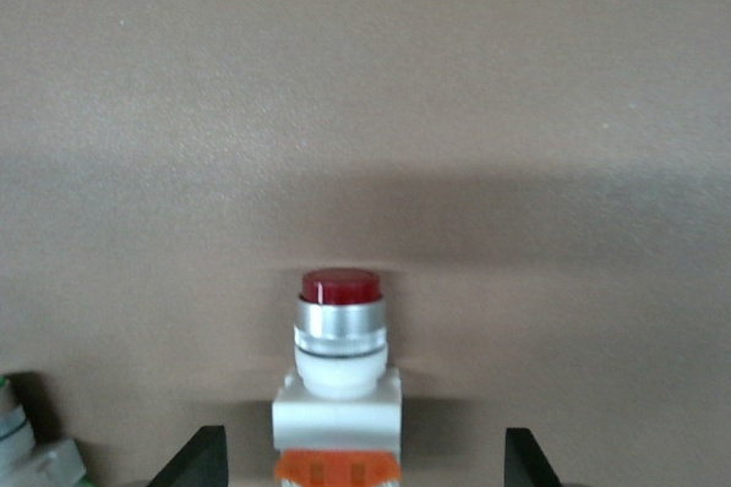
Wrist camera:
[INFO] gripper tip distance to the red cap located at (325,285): 6.8 centimetres
